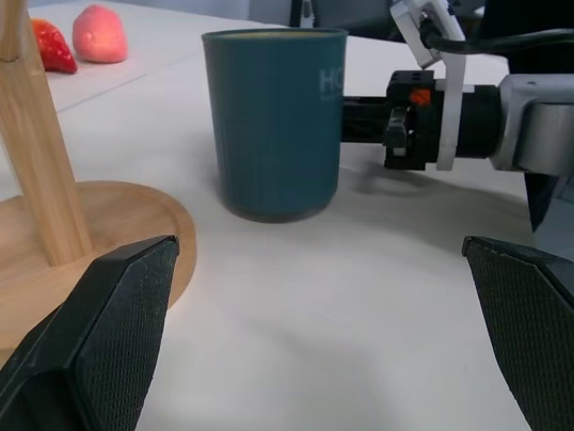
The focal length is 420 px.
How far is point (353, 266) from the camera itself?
0.227m

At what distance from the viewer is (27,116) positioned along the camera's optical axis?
166 millimetres

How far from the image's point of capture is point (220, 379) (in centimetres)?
16.6

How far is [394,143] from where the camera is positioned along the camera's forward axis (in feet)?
0.812

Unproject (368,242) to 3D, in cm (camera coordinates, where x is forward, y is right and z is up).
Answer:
(24.4, 4.7, -1.6)

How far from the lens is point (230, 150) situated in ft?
0.787

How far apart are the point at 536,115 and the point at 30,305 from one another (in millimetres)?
284

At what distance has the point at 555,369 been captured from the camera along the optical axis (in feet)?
0.225

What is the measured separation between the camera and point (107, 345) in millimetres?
65

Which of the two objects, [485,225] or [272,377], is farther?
[485,225]

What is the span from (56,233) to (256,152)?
0.108 metres

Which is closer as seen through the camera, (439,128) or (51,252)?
(51,252)

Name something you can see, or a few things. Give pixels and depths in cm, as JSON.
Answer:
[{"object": "peach", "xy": [100, 35], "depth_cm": 48.8}, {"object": "pale desk", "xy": [369, 326], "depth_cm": 19.2}, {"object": "teal mug", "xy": [275, 124], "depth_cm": 22.2}, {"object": "strawberry", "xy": [52, 46], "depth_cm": 44.9}, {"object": "wooden mug tree", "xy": [43, 246], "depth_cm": 21.2}]

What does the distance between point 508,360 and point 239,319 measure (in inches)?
5.10

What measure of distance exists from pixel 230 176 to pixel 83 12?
0.388 meters

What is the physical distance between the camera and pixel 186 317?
0.192m

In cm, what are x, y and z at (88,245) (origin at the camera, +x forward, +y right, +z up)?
(21.0, -10.0, -1.5)

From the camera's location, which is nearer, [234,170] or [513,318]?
[513,318]
